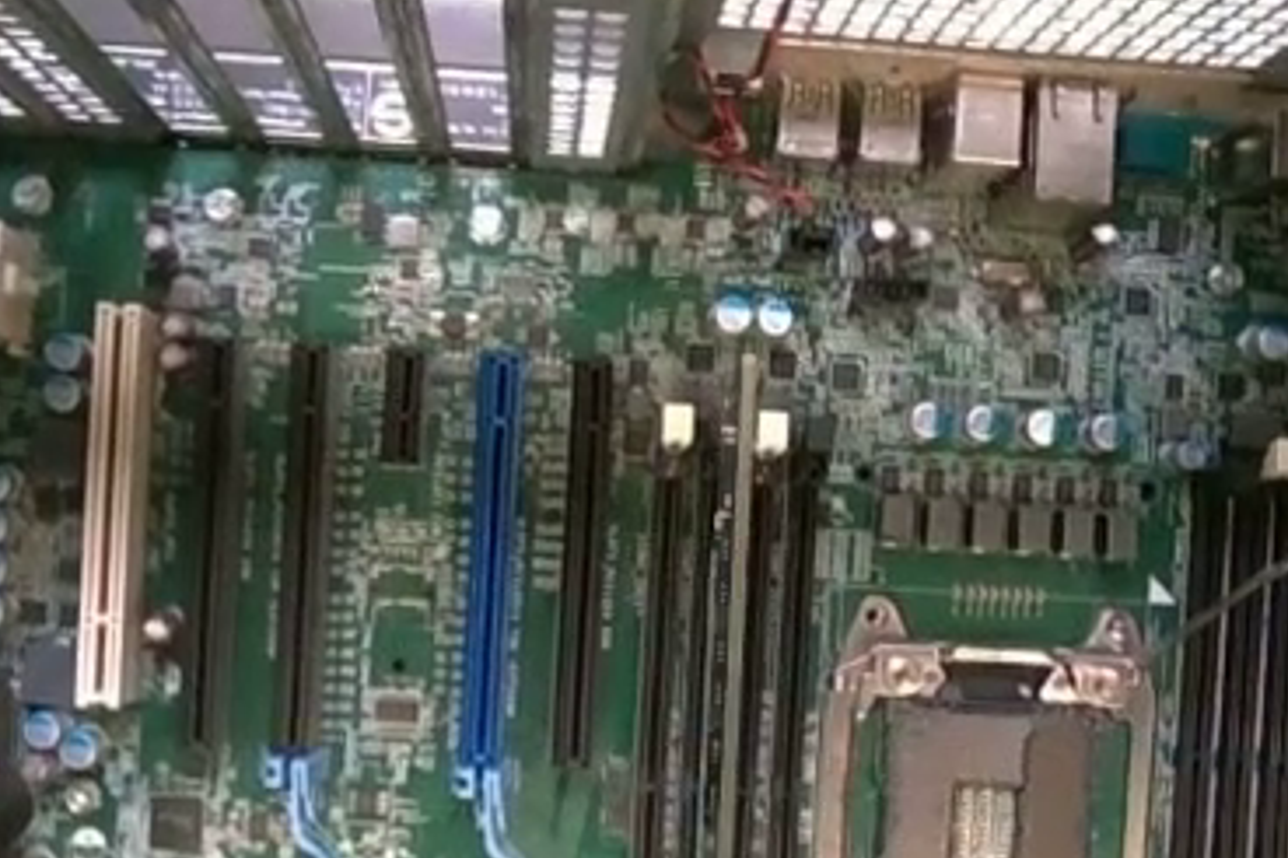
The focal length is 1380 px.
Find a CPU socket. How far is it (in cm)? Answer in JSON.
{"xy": [988, 831], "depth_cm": 31.4}
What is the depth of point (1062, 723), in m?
0.315
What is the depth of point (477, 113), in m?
0.275
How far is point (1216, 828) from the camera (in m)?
0.317
